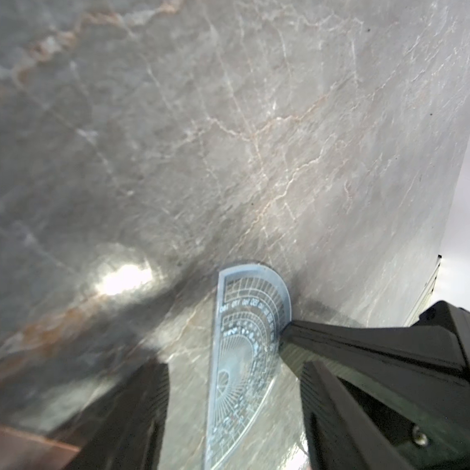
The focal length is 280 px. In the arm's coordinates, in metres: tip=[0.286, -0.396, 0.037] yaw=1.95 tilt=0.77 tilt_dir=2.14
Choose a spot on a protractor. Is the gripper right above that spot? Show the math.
Protractor: at (248, 360)
Going straight down, the gripper lands at: (196, 346)
Error right in the picture ≈ 0.029 m
Error up in the picture ≈ -0.027 m
Picture right, in the arm's axes = (cos(yaw), sin(yaw)) = (cos(1.95), sin(1.95)) = (-0.370, 0.929)
Picture up, in the arm's axes = (-sin(yaw), cos(yaw)) = (-0.929, -0.370)
Move = error right * picture right + error up * picture up = 0.029 * (-0.370, 0.929) + (-0.027) * (-0.929, -0.370) = (0.014, 0.037) m
Target = tip + move = (0.286, -0.396) + (0.014, 0.037) = (0.300, -0.359) m
Length of the move = sqrt(0.014^2 + 0.037^2) = 0.040 m
Lined up (within 0.02 m)? 0.040 >= 0.02, so no
